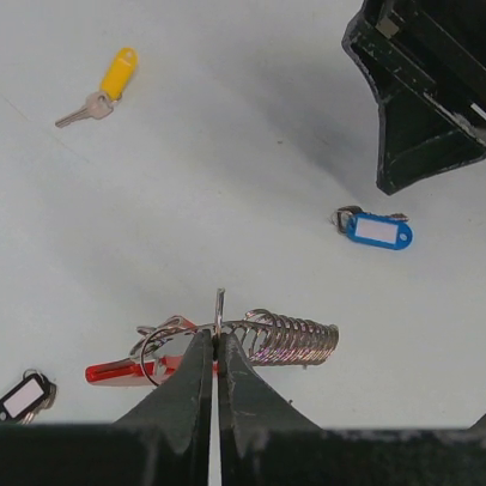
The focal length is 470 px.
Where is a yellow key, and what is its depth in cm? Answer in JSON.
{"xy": [122, 68], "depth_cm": 40.0}
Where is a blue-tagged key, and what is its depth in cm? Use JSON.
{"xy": [388, 231], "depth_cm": 34.7}
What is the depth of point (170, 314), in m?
0.350
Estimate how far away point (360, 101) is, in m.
0.384
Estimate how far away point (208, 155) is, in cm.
38.4
